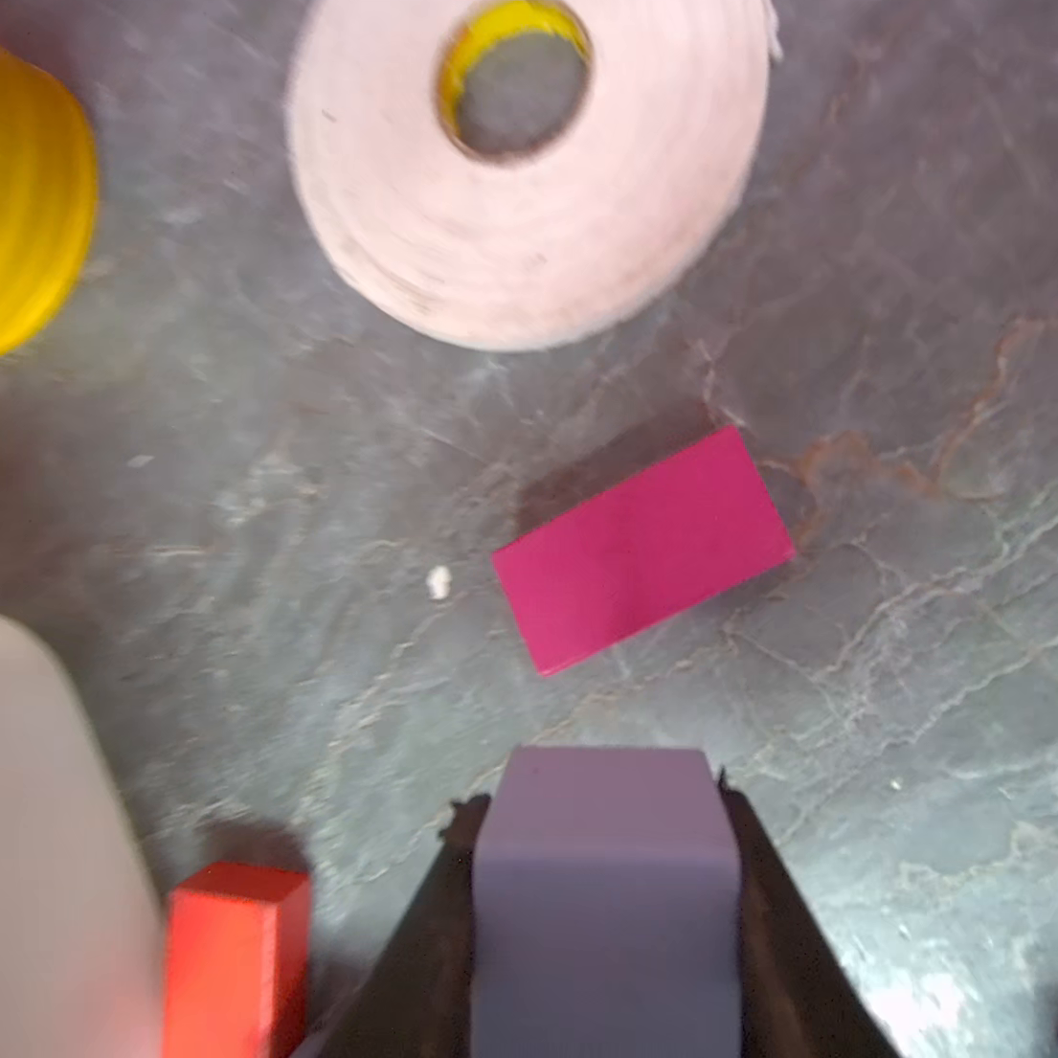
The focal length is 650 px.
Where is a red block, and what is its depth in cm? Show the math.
Position in the image: (237, 932)
Edges: (167, 958), (305, 965)
Size in pixels = √((305 - 167)² + (965 - 958)²) = 138 px
True size ≈ 3.2 cm
Distance from the camera = focal length · true size / size in pixels = 650 · 3.2 / 138 = 15.1 cm
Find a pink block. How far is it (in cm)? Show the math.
Position in the image: (685, 529)
Edges: (515, 613), (765, 488)
Size in pixels = √((765 - 515)² + (613 - 488)²) = 280 px
True size ≈ 5.9 cm
Distance from the camera = focal length · true size / size in pixels = 650 · 5.9 / 280 = 13.7 cm
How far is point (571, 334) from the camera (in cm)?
15.5
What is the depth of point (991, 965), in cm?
13.0
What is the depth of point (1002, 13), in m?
0.14
